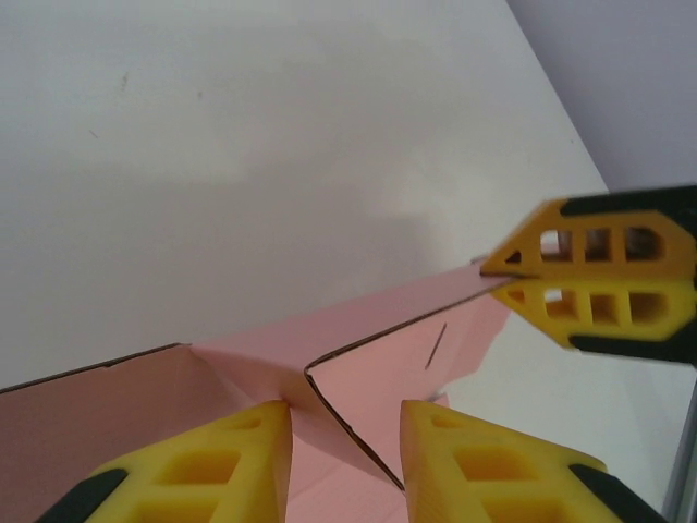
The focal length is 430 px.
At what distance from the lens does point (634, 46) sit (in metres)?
0.52

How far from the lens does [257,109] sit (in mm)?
267

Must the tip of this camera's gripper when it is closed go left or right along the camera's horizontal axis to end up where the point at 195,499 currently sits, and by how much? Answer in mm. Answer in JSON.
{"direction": "left", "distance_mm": 22}

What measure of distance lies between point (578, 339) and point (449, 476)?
0.09 m

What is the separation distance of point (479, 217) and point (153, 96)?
0.27 metres

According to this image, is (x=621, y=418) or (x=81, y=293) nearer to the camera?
(x=81, y=293)

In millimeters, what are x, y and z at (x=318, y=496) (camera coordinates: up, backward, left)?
(-115, -208, 13)

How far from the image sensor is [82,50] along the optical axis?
21.5 cm

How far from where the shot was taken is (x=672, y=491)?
0.40 metres

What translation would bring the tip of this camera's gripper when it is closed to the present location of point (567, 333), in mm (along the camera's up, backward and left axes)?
(12, -40, -68)

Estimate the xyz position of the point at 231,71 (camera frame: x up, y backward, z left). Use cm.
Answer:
(11.9, -26.5, 7.1)

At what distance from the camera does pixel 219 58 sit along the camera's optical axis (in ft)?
0.86

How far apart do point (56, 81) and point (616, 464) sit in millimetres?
484

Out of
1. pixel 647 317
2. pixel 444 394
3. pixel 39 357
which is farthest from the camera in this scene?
pixel 444 394

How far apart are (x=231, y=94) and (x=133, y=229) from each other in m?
0.11

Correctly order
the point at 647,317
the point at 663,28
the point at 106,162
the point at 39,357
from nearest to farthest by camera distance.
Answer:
the point at 647,317
the point at 39,357
the point at 106,162
the point at 663,28

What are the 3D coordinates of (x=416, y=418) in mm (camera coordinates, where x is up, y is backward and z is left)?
(-29, -79, -13)

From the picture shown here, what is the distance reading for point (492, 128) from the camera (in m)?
0.43

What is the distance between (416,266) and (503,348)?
3.87 inches

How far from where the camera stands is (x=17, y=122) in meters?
0.19

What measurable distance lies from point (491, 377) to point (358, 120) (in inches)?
8.39

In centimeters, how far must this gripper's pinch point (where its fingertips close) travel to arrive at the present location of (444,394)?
20.0

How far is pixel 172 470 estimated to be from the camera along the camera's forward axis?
2.61 inches

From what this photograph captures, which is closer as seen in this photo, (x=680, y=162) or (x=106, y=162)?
(x=106, y=162)

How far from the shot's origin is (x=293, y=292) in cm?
23.9

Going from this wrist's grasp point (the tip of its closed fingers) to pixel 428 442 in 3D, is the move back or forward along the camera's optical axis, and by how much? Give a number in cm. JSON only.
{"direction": "back", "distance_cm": 2.2}

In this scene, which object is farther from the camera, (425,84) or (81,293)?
(425,84)
